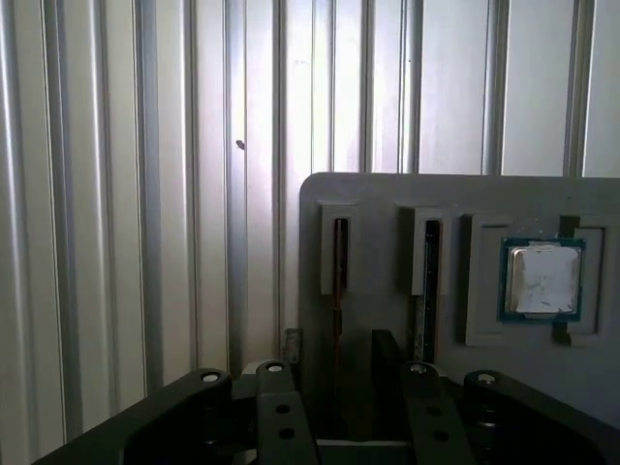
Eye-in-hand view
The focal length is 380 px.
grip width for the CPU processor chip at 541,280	3.5 centimeters.
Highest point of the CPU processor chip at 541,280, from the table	1.9 centimeters.
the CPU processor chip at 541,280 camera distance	16.3 centimeters.
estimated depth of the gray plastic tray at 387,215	16.9 centimeters.
